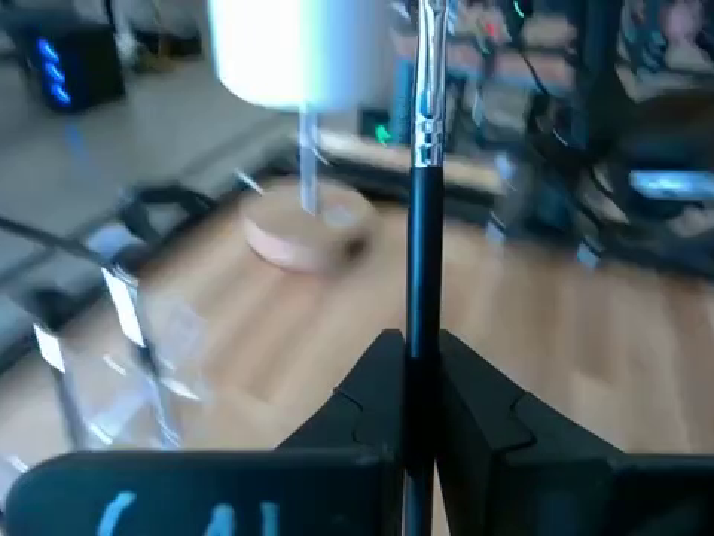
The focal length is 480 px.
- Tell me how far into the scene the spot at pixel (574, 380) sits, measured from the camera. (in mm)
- 394 mm from the camera.
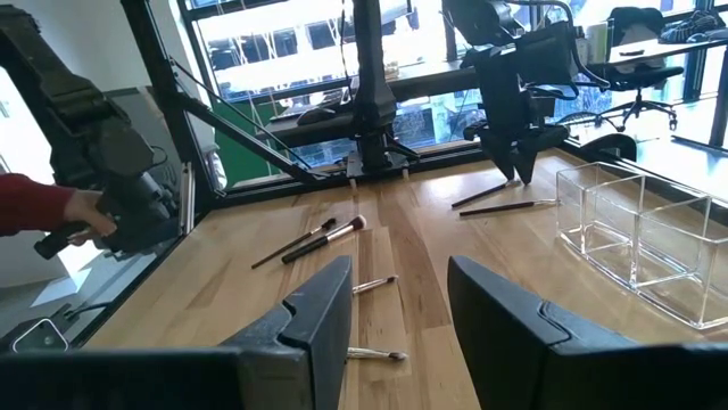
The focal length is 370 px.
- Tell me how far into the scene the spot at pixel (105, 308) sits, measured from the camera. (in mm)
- 469 mm from the camera.
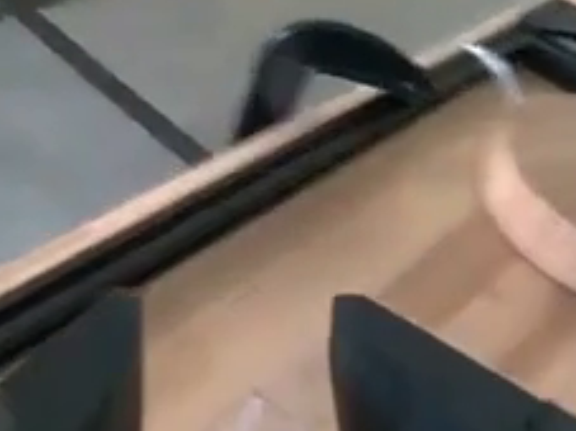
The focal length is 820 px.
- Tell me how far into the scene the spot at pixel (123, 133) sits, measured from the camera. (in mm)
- 1748 mm from the camera.
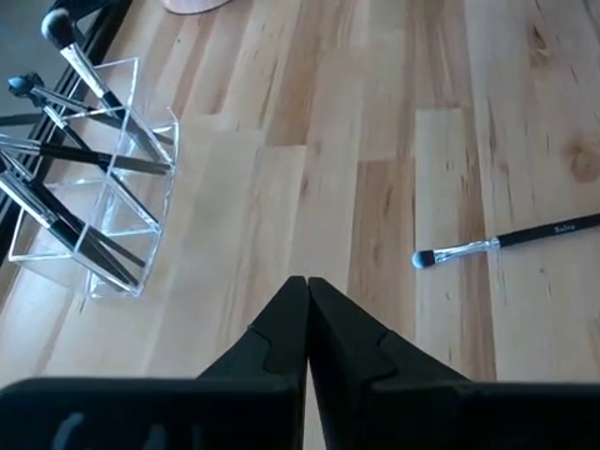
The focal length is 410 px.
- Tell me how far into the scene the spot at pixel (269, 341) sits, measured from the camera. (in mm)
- 68 mm from the camera.
